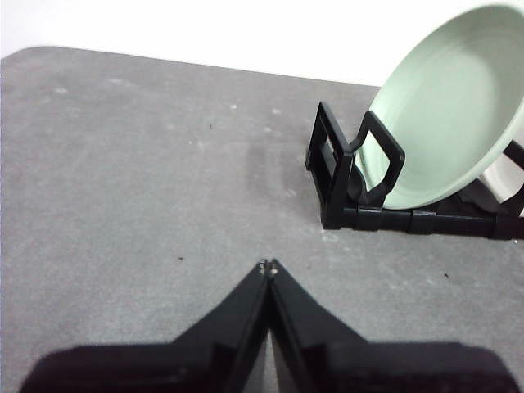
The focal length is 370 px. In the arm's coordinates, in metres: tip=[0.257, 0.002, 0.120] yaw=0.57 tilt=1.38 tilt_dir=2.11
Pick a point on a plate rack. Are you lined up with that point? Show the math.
Plate rack: pixel (336, 177)
Spot straight below the gripper: below the picture
Gap right in the picture ≈ 0.066 m
Gap up in the picture ≈ 0.177 m
Picture right, in the arm's axes = (cos(yaw), sin(yaw)) = (cos(0.57), sin(0.57)) = (0.842, 0.540)
Picture up, in the arm's axes = (-sin(yaw), cos(yaw)) = (-0.540, 0.842)
Move = gap right × picture right + gap up × picture up = 0.066 × (0.842, 0.540) + 0.177 × (-0.540, 0.842) = (-0.040, 0.185) m
Goal = tip + move = (0.257, 0.002) + (-0.040, 0.185) = (0.217, 0.187) m
Distance to move = √((-0.040)² + 0.185²) = 0.189 m
Lined up (within 0.02 m)? 0.189 ≥ 0.02, so no
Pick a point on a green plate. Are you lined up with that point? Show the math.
Green plate: pixel (458, 107)
Spot straight below the gripper: below the picture
Gap right in the picture ≈ 0.173 m
Gap up in the picture ≈ 0.230 m
Picture right, in the arm's axes = (cos(yaw), sin(yaw)) = (cos(0.57), sin(0.57)) = (0.842, 0.540)
Picture up, in the arm's axes = (-sin(yaw), cos(yaw)) = (-0.540, 0.842)
Move = gap right × picture right + gap up × picture up = 0.173 × (0.842, 0.540) + 0.230 × (-0.540, 0.842) = (0.021, 0.287) m
Goal = tip + move = (0.257, 0.002) + (0.021, 0.287) = (0.278, 0.289) m
Distance to move = √(0.021² + 0.287²) = 0.288 m
Lined up (within 0.02 m)? 0.288 ≥ 0.02, so no
